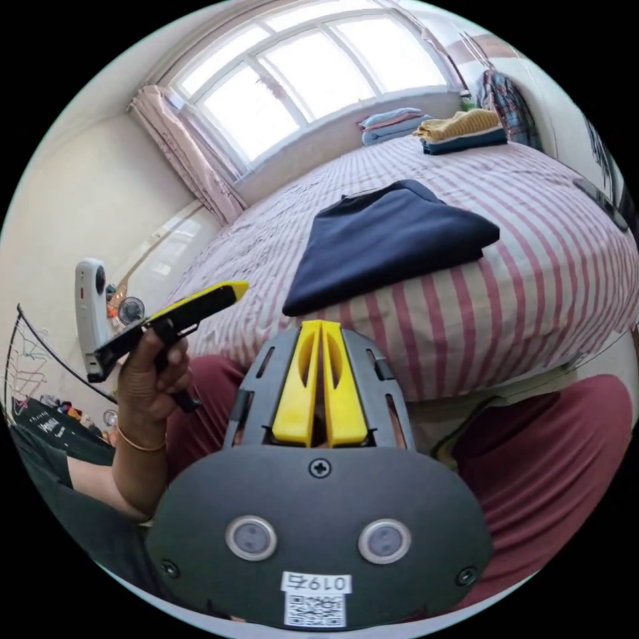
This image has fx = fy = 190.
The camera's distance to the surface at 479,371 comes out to 19.6 cm.
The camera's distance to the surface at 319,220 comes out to 41.5 cm.
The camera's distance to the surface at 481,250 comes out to 15.4 cm.
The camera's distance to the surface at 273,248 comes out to 58.6 cm.
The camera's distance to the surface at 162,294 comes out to 141.1 cm.
